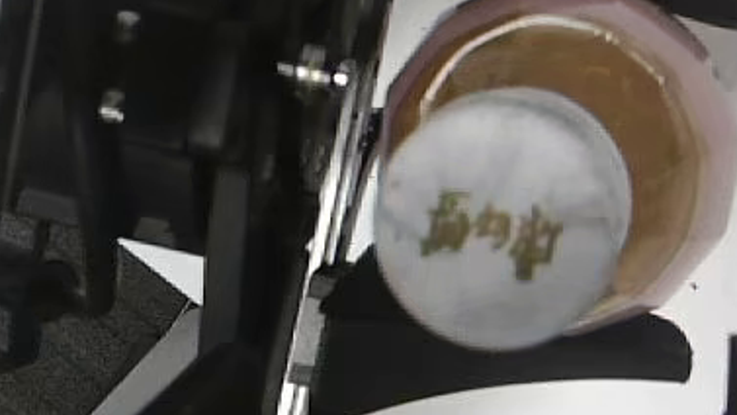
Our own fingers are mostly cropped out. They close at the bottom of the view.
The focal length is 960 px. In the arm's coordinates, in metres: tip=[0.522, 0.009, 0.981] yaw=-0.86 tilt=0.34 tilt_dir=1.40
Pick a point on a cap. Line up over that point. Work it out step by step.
Cap: at (501, 222)
Where the gripper would land: (546, 319)
Gap right in the image ≈ 0.002 m
Gap up in the image ≈ 0.027 m
Image right, in the arm's axes = (cos(yaw), sin(yaw)) = (cos(-0.86), sin(-0.86)) = (0.652, -0.758)
Image up, in the arm's axes = (-sin(yaw), cos(yaw)) = (0.758, 0.652)
Move = gap right × image right + gap up × image up = 0.002 × (0.652, -0.758) + 0.027 × (0.758, 0.652) = (0.022, 0.016) m
New position = tip + move = (0.522, 0.009) + (0.022, 0.016) = (0.544, 0.025) m
Distance to move = √(0.022² + 0.016²) = 0.027 m
Lined up already (within 0.02 m)? 0.027 ≥ 0.02, so no
